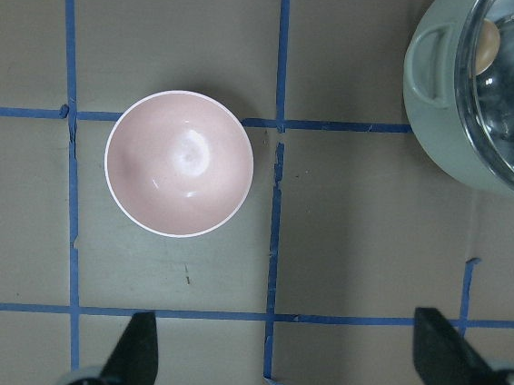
Report fingertip-to-bowl at pixel 179,155 range. Answer: The straight-line distance between the gripper tips and the bowl at pixel 179,155 is 0.345 m.
Looking at the image, is the lid situated on the gripper's left or right? Answer: From the hand's current position, the lid is to the right.
Please tell me if, in the camera image, the end effector must shift up or down to be aimed at the lid. Answer: Pointing the TCP at the lid means moving it in the image up.
If the gripper moves 0.2 m in the direction it points, is it still short of the lid, or not? Answer: yes
